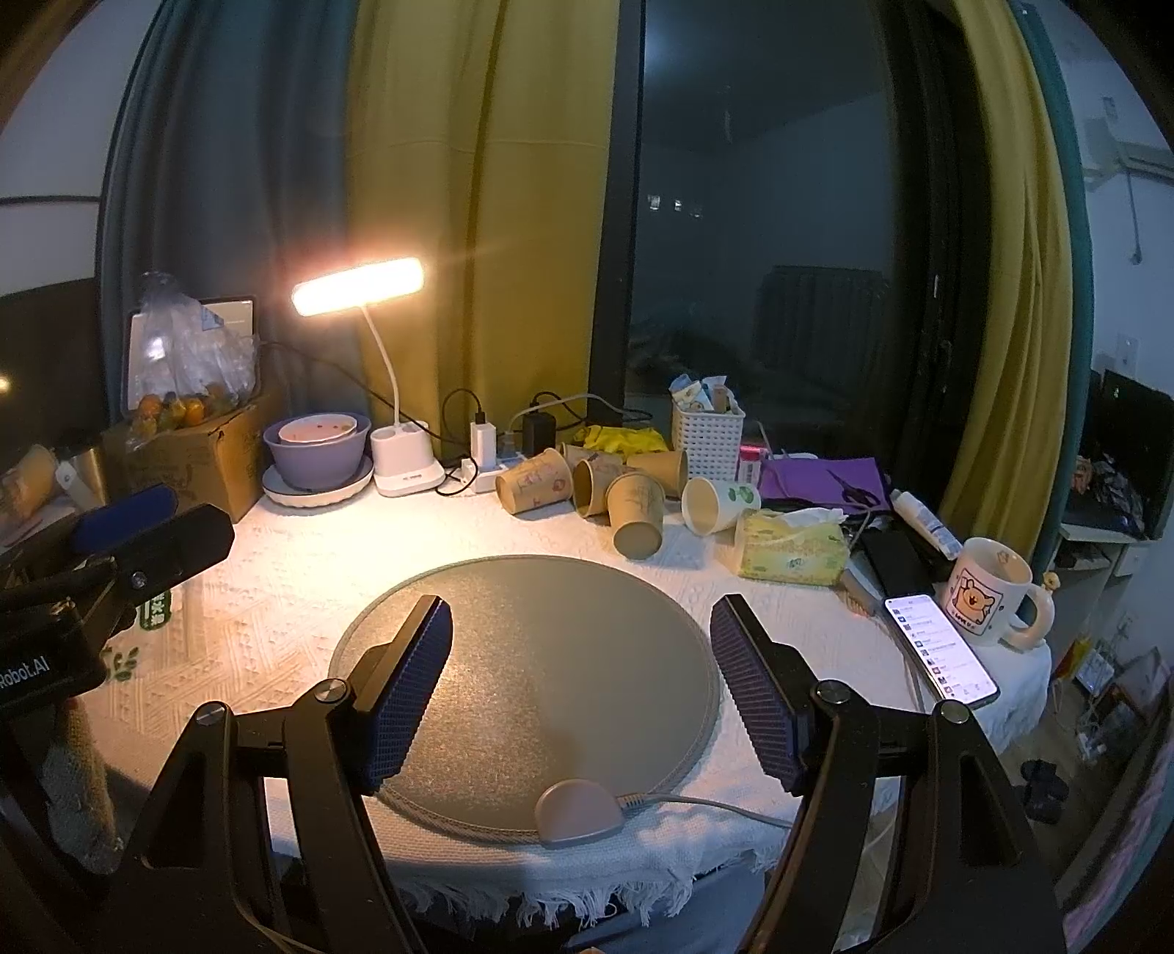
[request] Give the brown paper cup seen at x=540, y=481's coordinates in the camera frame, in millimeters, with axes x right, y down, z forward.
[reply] [-52, 3, 567]
